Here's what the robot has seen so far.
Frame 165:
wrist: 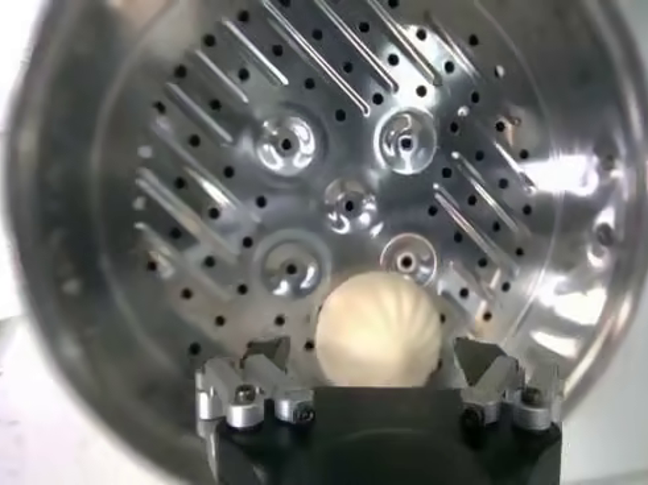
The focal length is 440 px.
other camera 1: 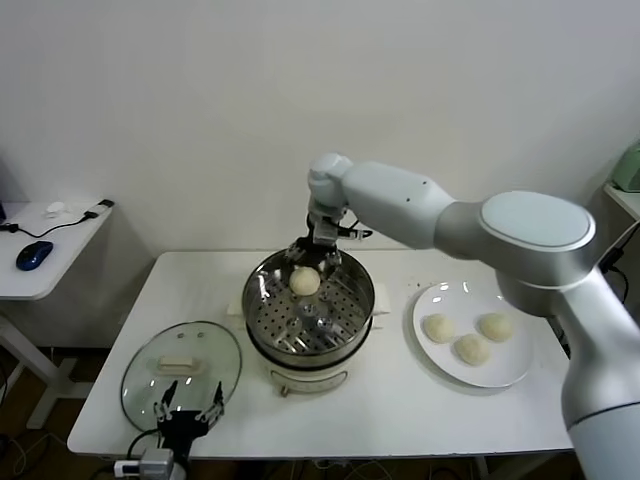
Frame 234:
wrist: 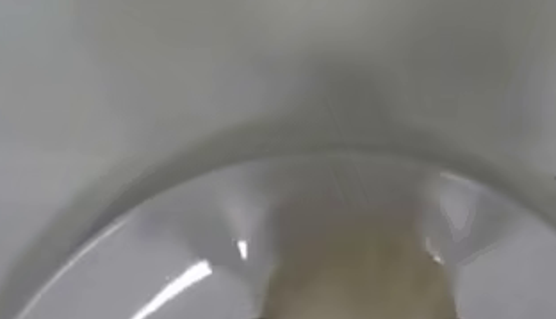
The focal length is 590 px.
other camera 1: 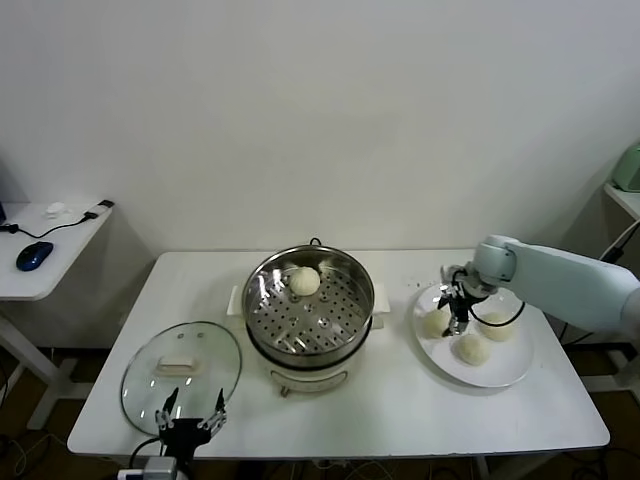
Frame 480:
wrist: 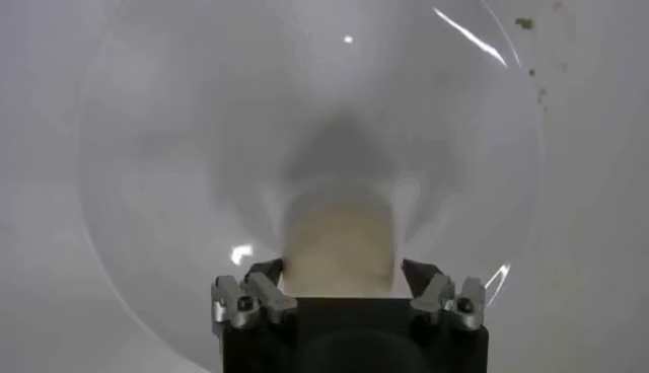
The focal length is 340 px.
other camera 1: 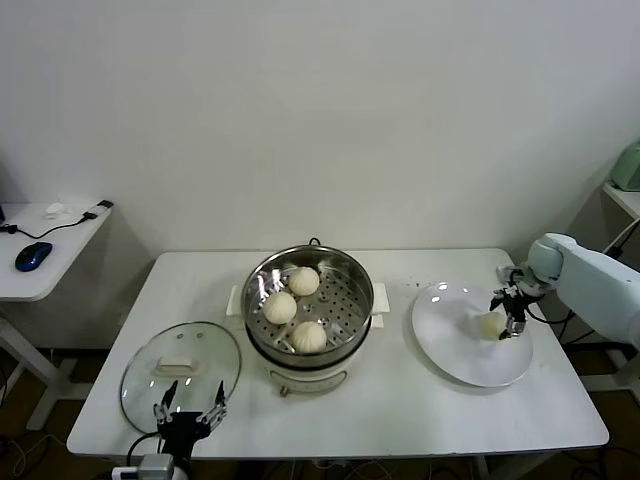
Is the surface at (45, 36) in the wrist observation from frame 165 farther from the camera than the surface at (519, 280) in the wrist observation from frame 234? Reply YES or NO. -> NO
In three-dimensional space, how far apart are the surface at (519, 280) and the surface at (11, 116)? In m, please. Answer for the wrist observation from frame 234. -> 0.234 m
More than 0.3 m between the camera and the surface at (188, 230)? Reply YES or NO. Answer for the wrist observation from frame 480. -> NO
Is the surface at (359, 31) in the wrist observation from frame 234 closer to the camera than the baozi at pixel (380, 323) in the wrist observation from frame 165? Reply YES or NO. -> NO
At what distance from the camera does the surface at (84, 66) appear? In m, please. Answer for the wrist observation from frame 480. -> 0.228 m
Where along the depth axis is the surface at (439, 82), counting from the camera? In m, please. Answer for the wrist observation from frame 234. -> 0.278 m
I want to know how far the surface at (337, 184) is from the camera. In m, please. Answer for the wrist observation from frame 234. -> 0.248 m
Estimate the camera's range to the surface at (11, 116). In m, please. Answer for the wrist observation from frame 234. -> 0.269 m
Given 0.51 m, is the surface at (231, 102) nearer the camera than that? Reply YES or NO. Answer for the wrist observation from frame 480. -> YES
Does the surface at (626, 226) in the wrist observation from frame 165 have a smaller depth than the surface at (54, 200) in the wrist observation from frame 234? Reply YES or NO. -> YES
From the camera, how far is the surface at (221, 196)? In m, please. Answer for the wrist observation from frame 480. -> 0.236 m
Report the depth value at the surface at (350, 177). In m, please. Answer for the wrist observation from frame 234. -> 0.247 m
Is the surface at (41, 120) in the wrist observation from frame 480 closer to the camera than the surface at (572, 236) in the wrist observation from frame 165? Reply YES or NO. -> YES
